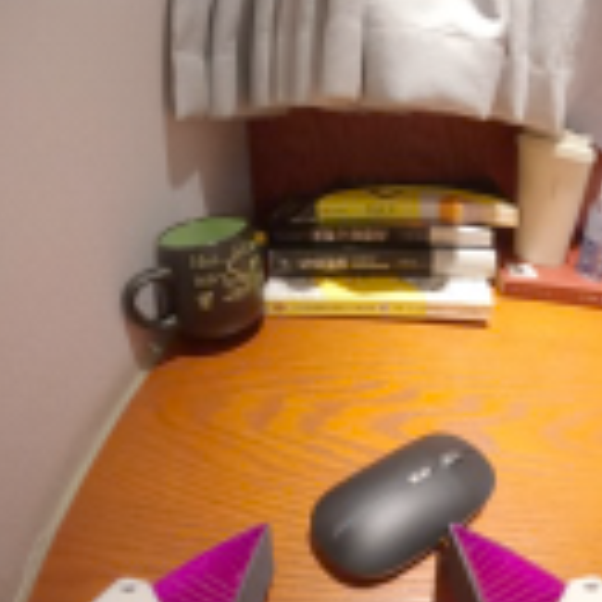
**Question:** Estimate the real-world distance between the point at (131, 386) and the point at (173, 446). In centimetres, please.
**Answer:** 8.4

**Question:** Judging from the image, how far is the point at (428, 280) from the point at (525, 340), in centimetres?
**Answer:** 10.8

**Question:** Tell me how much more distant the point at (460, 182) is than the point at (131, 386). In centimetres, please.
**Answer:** 16.6

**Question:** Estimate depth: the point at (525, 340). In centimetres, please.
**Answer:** 32.4

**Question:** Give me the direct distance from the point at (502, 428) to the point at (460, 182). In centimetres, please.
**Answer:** 34.7

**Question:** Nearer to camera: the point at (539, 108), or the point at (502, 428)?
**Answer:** point at (502, 428)

